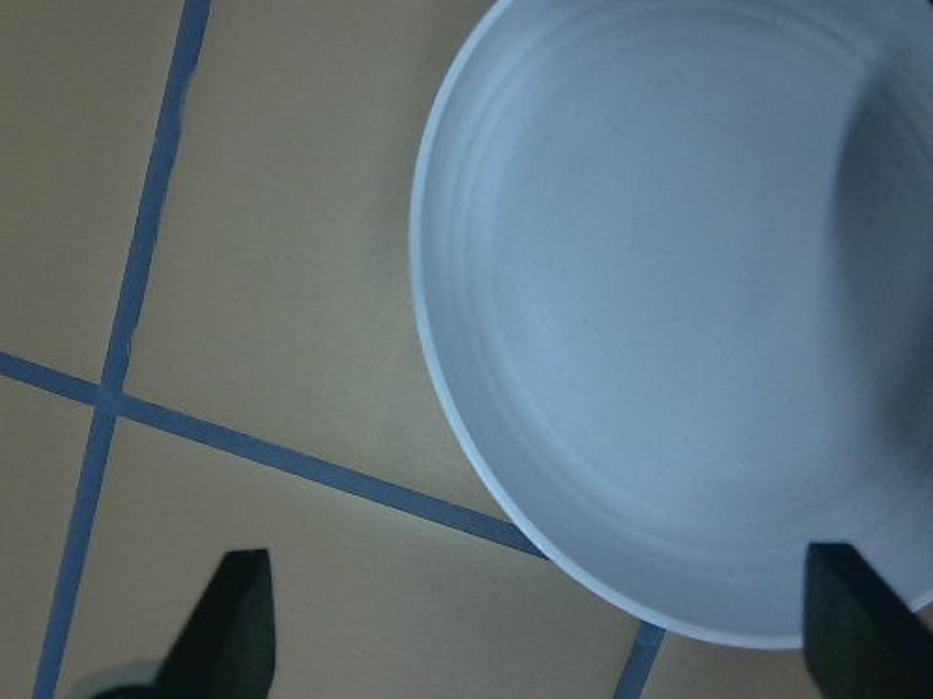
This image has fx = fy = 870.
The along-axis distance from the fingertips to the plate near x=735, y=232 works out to 14 centimetres.
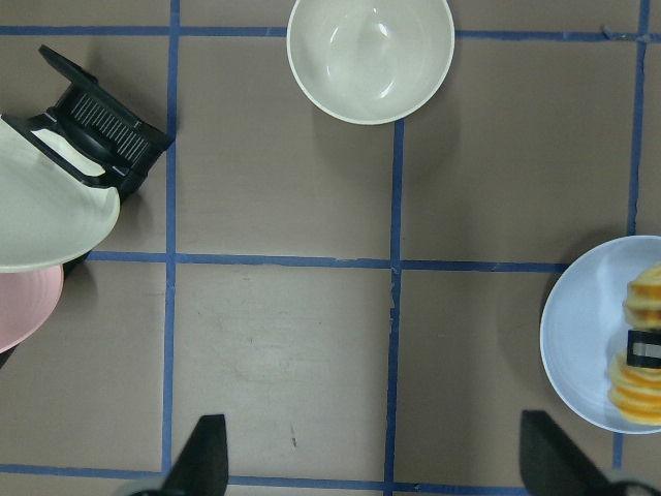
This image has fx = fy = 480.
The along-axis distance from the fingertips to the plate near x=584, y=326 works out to 34 centimetres.
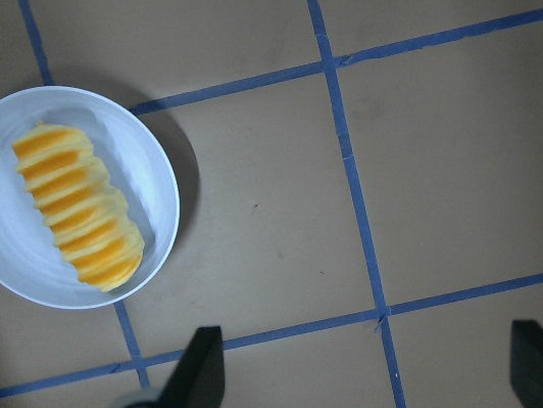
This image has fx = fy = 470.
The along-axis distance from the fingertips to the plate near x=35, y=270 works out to 27 centimetres.
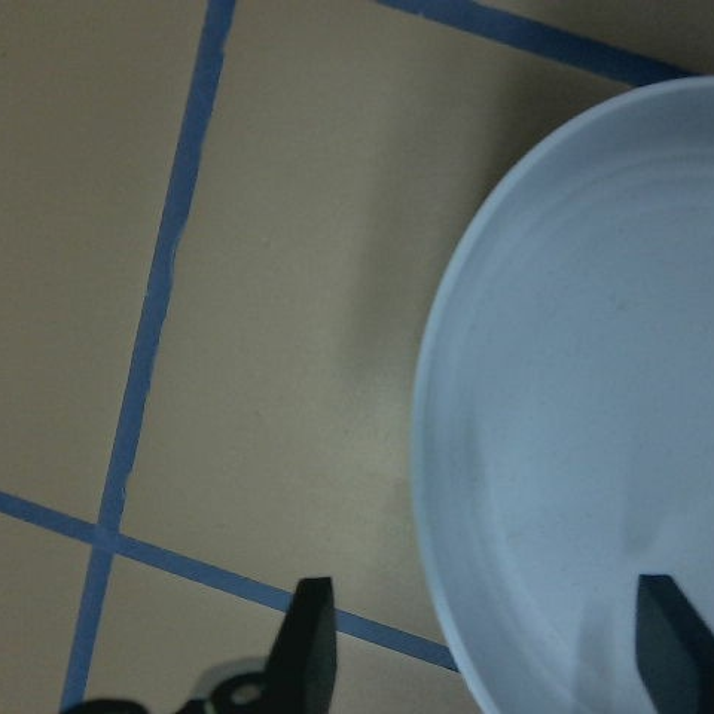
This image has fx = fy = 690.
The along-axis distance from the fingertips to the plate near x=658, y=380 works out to 6 centimetres.
